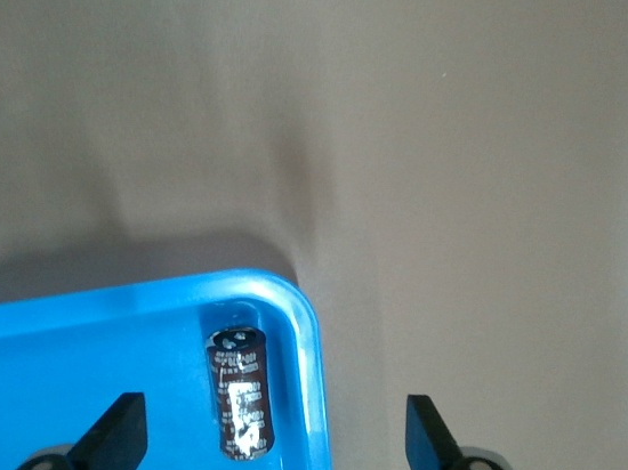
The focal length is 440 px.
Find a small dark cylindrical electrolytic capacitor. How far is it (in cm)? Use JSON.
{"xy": [235, 349], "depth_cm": 20.4}
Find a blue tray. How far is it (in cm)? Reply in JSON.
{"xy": [30, 371], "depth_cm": 21.4}
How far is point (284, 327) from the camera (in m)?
0.210
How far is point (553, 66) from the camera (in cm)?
23.5
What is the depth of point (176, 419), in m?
0.237
